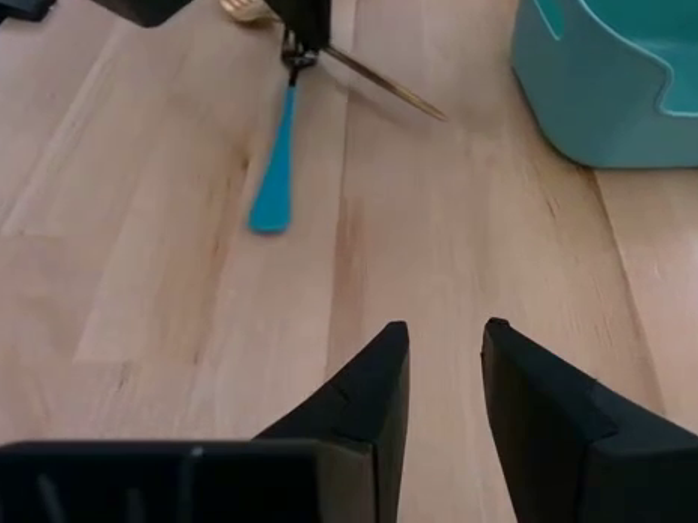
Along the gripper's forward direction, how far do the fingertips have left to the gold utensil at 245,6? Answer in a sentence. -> To be level with the gold utensil at 245,6, the gripper must still advance 24.1 cm.
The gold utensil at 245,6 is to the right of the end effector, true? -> nope
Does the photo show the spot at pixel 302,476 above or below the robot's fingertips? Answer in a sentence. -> The spot at pixel 302,476 appears below the robot's fingertips in the photo.
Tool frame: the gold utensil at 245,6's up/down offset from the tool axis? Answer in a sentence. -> To line the gripper up with the gold utensil at 245,6 in its own frame, it must move 9.5 cm up.
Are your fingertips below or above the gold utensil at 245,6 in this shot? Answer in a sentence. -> The fingertips appear below the gold utensil at 245,6 in the shot.
